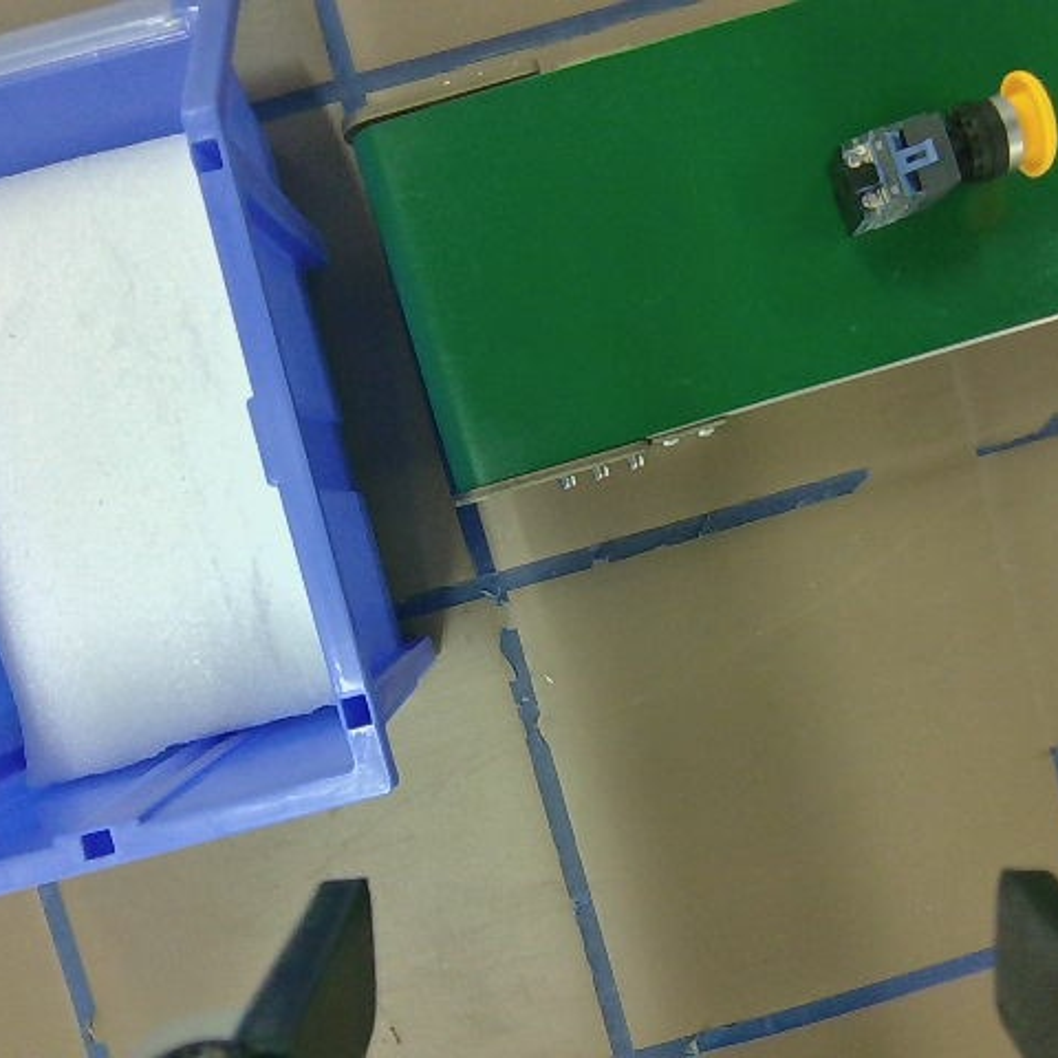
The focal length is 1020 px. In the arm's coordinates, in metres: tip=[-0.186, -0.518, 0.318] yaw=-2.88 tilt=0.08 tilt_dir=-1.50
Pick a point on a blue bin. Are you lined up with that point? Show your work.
Blue bin: at (122, 76)
Spot straight below the gripper: (613, 635)
Error right in the picture ≈ -0.195 m
Error up in the picture ≈ 0.233 m
Picture right, in the arm's axes = (cos(yaw), sin(yaw)) = (cos(-2.88), sin(-2.88)) = (-0.966, -0.259)
Picture up, in the arm's axes = (-sin(yaw), cos(yaw)) = (0.259, -0.966)
Move = error right × picture right + error up × picture up = -0.195 × (-0.966, -0.259) + 0.233 × (0.259, -0.966) = (0.249, -0.175) m
New position = tip + move = (-0.186, -0.518) + (0.249, -0.175) = (0.063, -0.693) m
Length of the move = √(0.249² + (-0.175)²) = 0.304 m
Lined up (within 0.02 m)? 0.304 ≥ 0.02, so no
